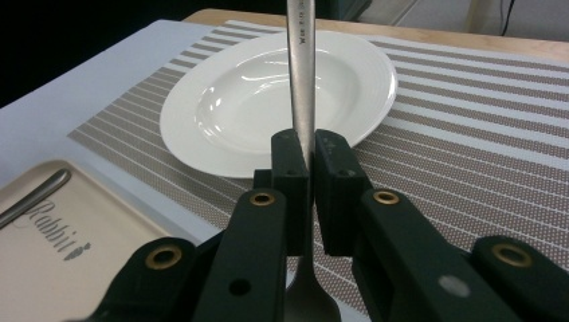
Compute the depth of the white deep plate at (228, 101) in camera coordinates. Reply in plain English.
That's 30.5 centimetres.

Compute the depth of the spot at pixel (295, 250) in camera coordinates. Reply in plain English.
That's 8.3 centimetres.

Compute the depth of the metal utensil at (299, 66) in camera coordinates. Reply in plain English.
That's 10.2 centimetres.

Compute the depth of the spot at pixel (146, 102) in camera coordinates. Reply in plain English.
That's 35.5 centimetres.

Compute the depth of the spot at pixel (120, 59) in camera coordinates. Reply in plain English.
That's 45.4 centimetres.

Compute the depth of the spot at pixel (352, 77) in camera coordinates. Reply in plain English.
That's 27.5 centimetres.

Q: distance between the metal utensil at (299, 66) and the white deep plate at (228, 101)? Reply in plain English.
Roughly 21.4 centimetres in a straight line.

